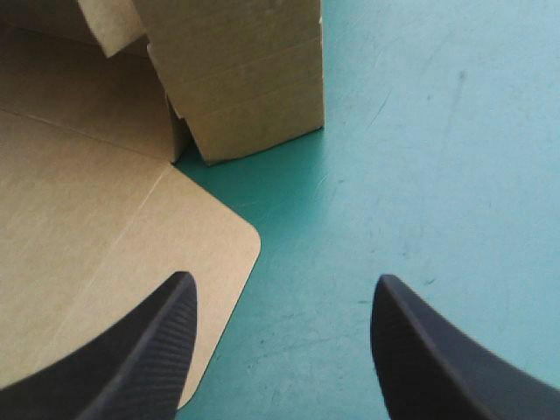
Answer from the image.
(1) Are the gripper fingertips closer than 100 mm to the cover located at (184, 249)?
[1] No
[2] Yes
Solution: 1
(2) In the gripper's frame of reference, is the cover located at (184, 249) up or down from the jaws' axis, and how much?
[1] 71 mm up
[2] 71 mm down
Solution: 2
